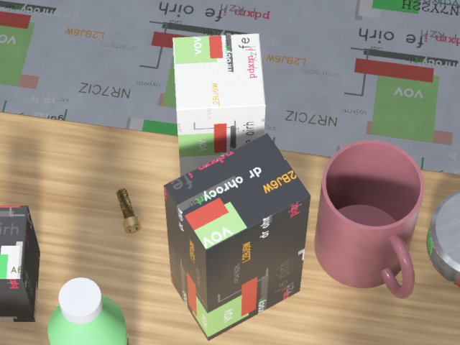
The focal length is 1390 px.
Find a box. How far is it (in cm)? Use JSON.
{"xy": [18, 264], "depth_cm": 110.4}
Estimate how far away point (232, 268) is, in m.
1.069
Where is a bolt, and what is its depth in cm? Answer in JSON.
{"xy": [128, 213], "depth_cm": 121.3}
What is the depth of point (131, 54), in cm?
218.6
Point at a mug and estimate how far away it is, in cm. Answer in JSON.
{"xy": [370, 200], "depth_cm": 121.7}
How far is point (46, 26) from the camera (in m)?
2.211
